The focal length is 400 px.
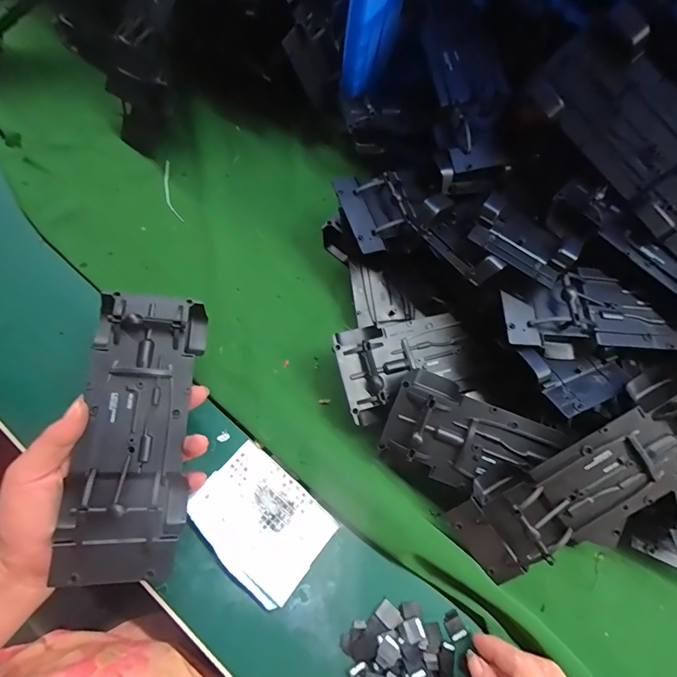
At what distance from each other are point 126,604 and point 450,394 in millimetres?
391

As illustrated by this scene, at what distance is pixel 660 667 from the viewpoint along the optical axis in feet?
0.970

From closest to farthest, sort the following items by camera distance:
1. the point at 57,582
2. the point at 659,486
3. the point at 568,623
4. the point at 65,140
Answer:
the point at 57,582
the point at 659,486
the point at 568,623
the point at 65,140

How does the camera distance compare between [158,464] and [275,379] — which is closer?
[158,464]

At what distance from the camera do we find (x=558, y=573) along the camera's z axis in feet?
1.040

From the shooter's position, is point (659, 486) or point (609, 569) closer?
point (659, 486)

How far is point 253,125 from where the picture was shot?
0.446 m

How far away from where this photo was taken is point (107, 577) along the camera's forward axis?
255 millimetres

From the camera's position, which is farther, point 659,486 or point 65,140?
point 65,140

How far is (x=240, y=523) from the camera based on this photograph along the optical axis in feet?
0.996

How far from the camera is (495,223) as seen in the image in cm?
30.9

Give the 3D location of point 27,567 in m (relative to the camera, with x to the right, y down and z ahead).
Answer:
(-0.201, 0.148, 0.255)

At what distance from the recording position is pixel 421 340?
1.096ft

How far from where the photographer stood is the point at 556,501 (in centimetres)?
27.6

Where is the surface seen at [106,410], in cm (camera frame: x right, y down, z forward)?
(-16.1, 5.0, 27.4)

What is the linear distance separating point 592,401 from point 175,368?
303 millimetres

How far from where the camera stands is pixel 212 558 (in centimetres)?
29.1

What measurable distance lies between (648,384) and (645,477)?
6.4 cm

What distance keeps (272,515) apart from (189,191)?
12.80 inches

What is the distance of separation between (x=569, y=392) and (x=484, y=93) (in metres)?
0.283

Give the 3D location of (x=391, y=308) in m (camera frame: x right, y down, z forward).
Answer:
(0.049, -0.027, 0.364)

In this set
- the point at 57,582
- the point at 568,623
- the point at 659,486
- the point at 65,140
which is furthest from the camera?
the point at 65,140

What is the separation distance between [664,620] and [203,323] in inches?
16.92
